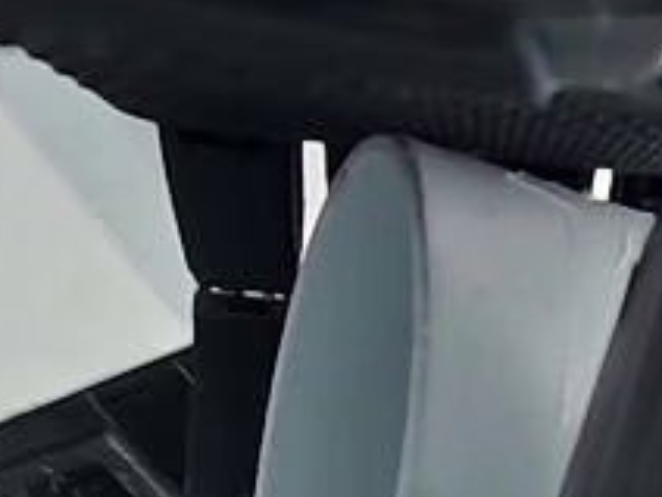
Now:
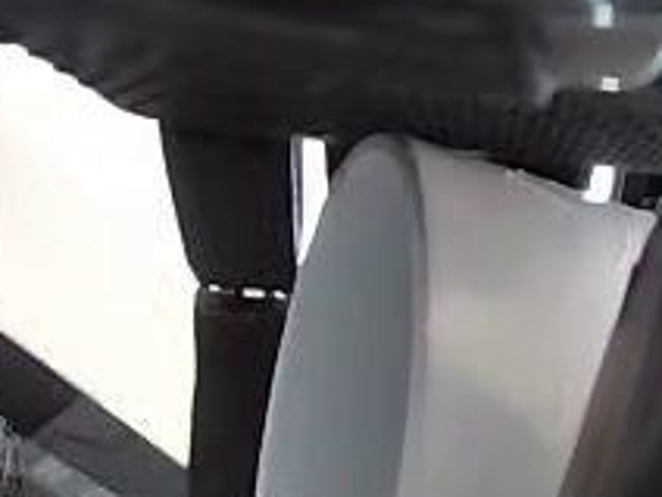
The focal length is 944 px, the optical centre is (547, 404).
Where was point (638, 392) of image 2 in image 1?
on the gripper
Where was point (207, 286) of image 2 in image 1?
on the gripper
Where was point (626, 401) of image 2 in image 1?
on the gripper
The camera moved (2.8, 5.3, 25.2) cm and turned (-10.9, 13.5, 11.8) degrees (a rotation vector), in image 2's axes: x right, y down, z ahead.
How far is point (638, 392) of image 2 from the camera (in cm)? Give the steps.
Same point in image 1: it moves with the camera, so can't triangulate
Depth by eye ~ 6.3 cm
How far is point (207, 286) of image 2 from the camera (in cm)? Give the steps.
Same point in image 1: it moves with the camera, so can't triangulate
Depth by eye ~ 15.0 cm
